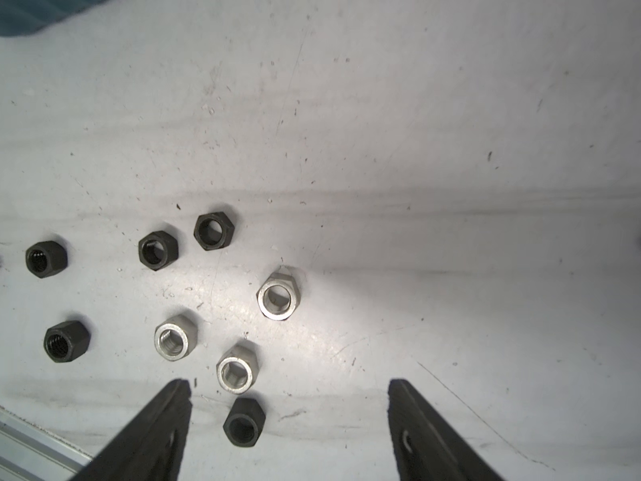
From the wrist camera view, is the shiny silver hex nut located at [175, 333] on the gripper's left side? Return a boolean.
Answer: true
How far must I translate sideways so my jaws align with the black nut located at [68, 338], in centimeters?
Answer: 14.7 centimeters to the left
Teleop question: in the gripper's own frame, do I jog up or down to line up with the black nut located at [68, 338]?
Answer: down
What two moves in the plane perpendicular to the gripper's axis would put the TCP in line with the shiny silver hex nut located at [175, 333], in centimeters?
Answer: 7.7 centimeters to the left, 4.4 centimeters down
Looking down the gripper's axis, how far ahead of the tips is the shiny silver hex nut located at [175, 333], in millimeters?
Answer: ~72 millimeters
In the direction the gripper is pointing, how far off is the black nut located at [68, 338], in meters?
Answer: ~0.069 meters
